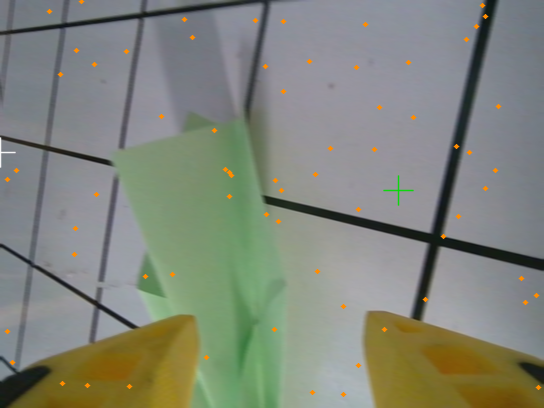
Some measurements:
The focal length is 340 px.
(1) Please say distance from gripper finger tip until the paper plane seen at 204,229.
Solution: 6.1 centimeters.
